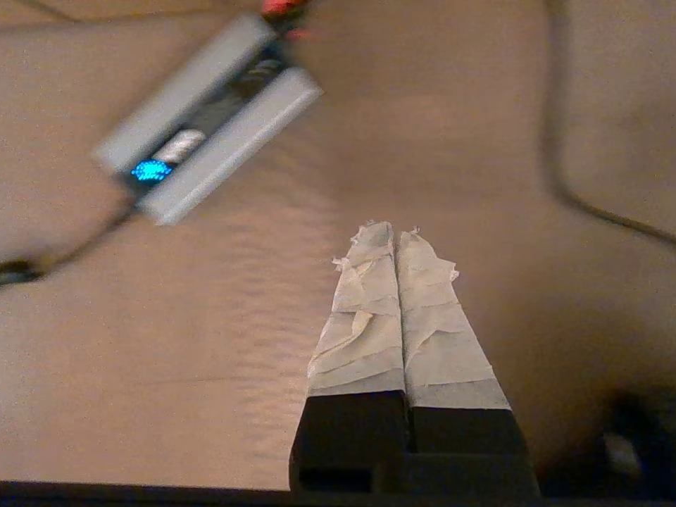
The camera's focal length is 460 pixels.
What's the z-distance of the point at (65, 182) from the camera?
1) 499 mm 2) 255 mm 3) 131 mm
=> 1
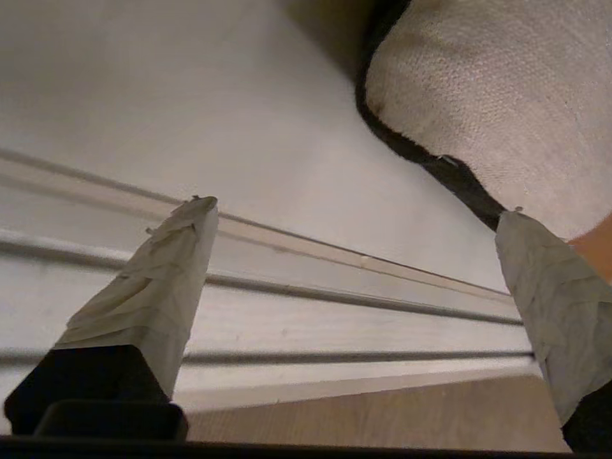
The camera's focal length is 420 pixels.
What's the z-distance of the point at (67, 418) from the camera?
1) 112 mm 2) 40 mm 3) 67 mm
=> 3
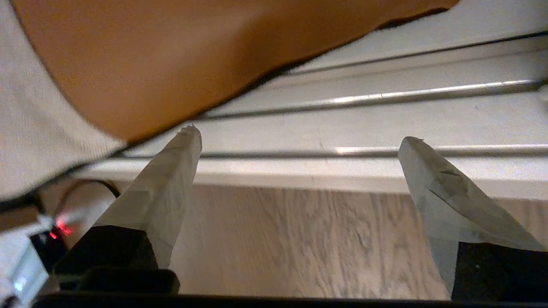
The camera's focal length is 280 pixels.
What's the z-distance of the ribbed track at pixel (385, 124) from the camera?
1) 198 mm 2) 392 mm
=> 1
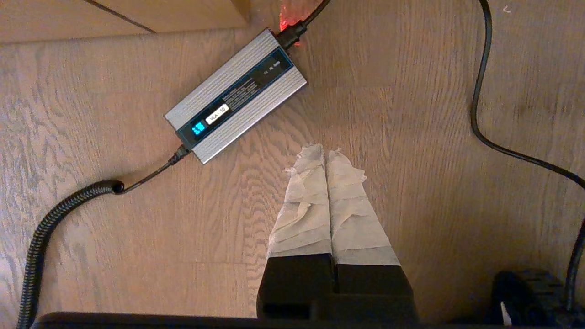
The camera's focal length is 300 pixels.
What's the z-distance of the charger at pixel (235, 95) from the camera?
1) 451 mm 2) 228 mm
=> 1
